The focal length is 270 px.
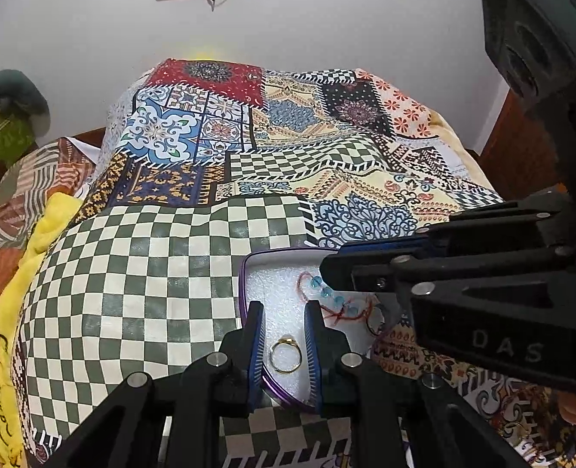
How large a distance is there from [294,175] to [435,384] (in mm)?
251

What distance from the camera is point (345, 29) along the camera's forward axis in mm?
1007

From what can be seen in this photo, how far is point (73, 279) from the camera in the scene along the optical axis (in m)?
0.138

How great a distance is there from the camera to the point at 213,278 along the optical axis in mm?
172

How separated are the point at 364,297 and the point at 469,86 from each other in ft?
6.541

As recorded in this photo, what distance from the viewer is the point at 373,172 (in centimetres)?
28.5

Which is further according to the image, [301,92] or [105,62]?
[105,62]

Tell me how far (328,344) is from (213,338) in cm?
8.9

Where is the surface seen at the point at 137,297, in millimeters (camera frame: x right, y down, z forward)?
(-96, 40, 146)

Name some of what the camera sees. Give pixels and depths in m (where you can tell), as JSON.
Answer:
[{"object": "gold ring", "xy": [285, 354]}, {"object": "purple-rimmed tray", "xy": [243, 276], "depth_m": 0.153}]

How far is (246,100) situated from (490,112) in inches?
82.63

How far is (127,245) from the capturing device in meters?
0.163

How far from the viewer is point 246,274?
15.8 cm

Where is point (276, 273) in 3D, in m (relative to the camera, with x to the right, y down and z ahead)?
(-0.007, 0.024, 0.163)

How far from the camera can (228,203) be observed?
21.1 centimetres

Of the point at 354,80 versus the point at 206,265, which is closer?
the point at 206,265

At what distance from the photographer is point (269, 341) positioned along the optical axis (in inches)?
5.30

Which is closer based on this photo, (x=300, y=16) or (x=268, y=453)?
(x=268, y=453)
